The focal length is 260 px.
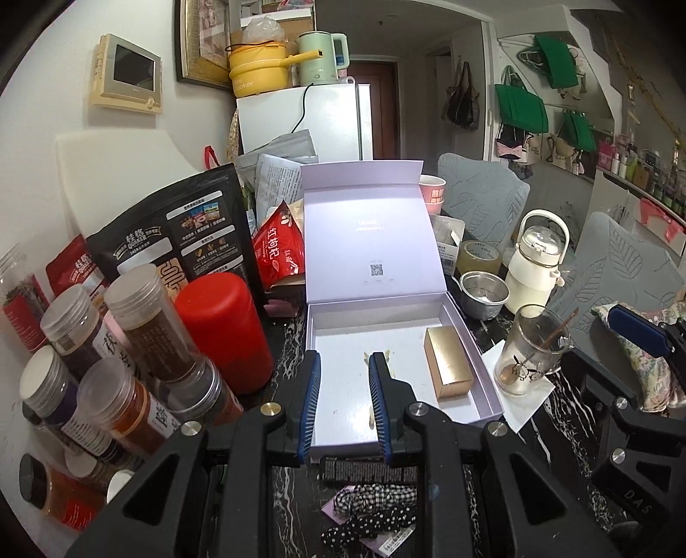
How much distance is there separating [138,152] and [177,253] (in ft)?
0.898

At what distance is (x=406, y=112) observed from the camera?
293.1 cm

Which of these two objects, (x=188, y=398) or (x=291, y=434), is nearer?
(x=291, y=434)

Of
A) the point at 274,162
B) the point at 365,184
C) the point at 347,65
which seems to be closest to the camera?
the point at 365,184

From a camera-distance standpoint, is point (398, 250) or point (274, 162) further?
point (274, 162)

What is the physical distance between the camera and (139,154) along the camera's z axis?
340mm

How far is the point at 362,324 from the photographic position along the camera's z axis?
424mm

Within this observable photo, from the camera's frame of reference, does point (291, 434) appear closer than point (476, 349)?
Yes

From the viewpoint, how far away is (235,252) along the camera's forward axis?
1.180ft

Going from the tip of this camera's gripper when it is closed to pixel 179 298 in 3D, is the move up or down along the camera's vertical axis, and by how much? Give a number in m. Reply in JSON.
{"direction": "up", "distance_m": 0.026}

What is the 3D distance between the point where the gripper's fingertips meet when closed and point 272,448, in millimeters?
71

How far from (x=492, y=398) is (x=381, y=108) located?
3.911m

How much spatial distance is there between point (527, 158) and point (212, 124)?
2039mm

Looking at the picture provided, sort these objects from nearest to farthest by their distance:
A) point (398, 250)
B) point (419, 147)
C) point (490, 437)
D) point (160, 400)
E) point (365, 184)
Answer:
point (490, 437)
point (160, 400)
point (398, 250)
point (365, 184)
point (419, 147)

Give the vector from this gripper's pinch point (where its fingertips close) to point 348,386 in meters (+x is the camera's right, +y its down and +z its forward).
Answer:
(0.009, 0.095, 0.209)

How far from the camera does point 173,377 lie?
0.205m

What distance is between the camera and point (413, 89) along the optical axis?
8.416ft

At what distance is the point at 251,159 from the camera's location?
0.535m

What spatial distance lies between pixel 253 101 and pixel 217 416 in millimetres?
992

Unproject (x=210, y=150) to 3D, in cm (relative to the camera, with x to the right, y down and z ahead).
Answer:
(-42.9, -45.9, 69.8)

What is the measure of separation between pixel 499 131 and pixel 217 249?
201.6 centimetres

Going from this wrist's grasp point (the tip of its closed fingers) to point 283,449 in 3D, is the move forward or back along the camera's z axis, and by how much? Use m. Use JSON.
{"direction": "back", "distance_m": 0.067}

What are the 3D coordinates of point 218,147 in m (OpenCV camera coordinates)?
(-0.444, -0.514, 0.770)

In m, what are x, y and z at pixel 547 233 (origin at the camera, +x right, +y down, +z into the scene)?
(0.348, -0.097, 0.338)

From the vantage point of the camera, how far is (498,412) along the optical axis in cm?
23.6

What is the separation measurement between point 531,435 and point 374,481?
0.219 meters

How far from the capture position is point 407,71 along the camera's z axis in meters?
2.536
